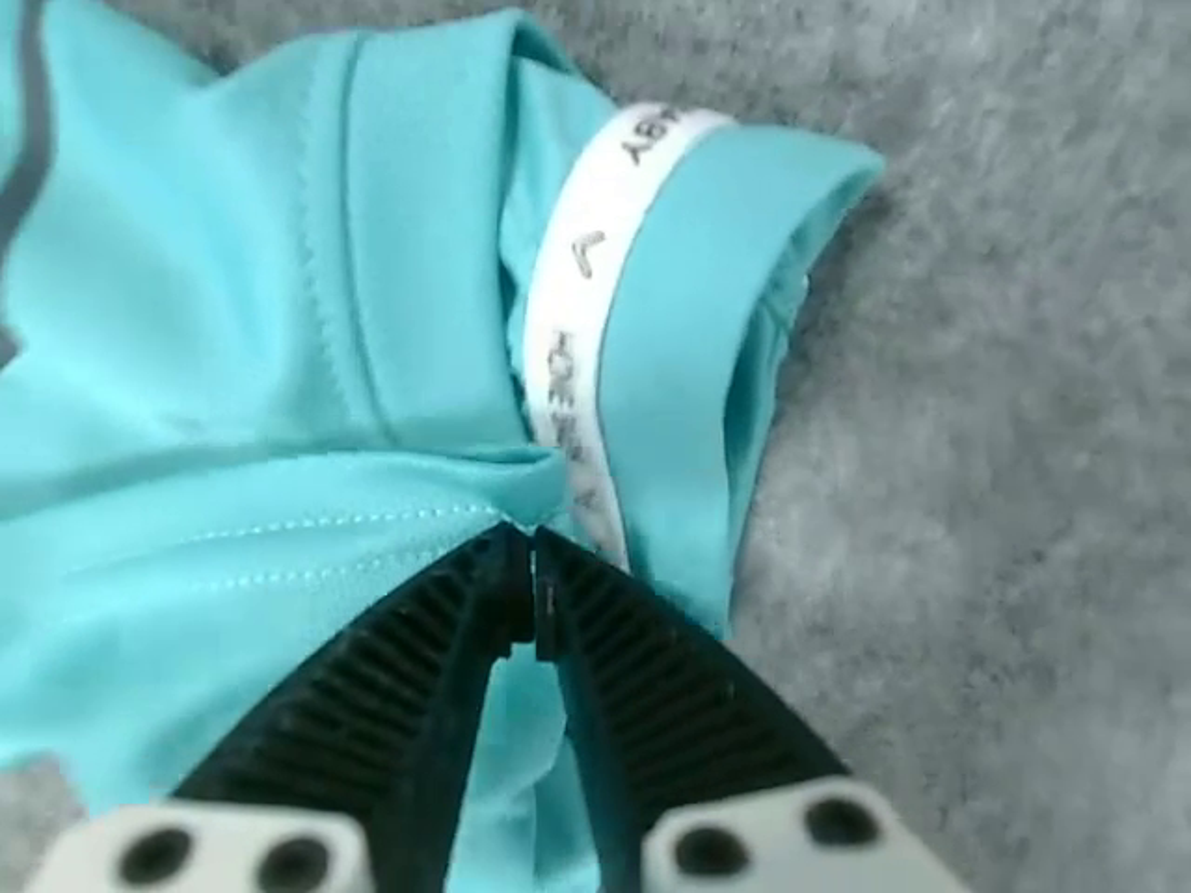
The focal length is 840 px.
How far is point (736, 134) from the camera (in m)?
0.121
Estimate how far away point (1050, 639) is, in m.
0.162
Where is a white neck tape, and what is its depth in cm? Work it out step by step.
Pixel: (587, 317)
Opposite edges: (568, 473), (651, 104)
Span in the image = sqrt((651 - 568)^2 + (473 - 104)^2) = 378 px
True span: about 5.7 cm
Depth = focal length * true span / span in the image = 840 * 5.7 / 378 = 12.7 cm
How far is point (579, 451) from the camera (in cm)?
13.5
